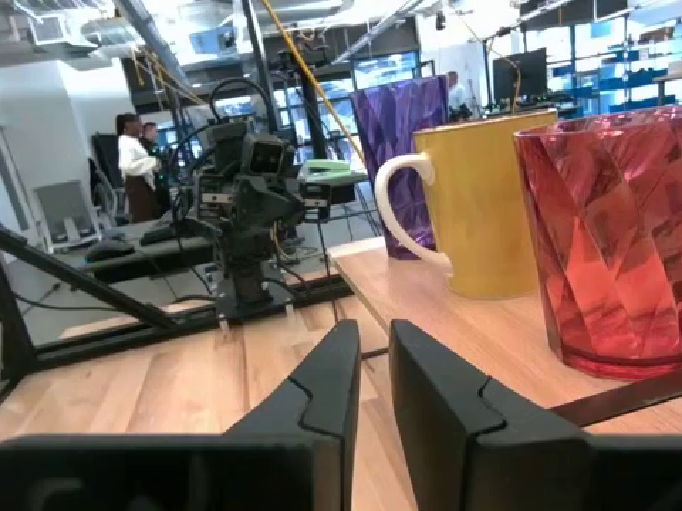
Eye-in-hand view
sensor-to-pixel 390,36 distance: 518 cm
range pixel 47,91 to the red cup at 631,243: 603 cm
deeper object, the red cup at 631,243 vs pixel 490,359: pixel 490,359
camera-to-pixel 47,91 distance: 491 cm
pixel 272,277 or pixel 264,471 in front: pixel 264,471
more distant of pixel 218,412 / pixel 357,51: pixel 357,51
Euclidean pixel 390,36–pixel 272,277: 510 cm
